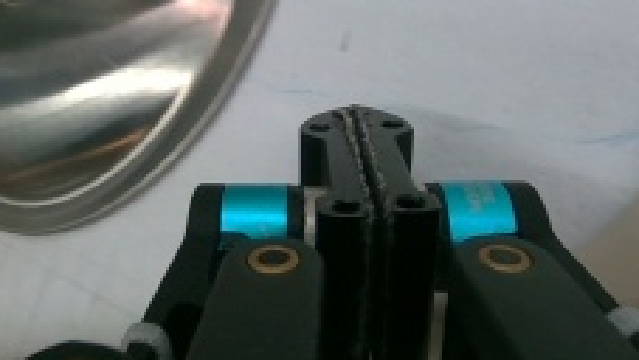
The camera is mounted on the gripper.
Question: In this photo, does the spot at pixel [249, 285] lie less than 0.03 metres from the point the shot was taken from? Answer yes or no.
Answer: No

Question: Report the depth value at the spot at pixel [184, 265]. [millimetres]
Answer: That's 77 millimetres.

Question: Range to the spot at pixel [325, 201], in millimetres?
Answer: 76 millimetres from the camera.

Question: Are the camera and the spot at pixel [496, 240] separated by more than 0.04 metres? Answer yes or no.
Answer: Yes

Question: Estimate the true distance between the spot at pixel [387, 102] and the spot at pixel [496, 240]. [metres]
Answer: My estimate is 0.054 metres.

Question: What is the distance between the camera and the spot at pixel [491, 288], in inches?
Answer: 2.5 inches, roughly.

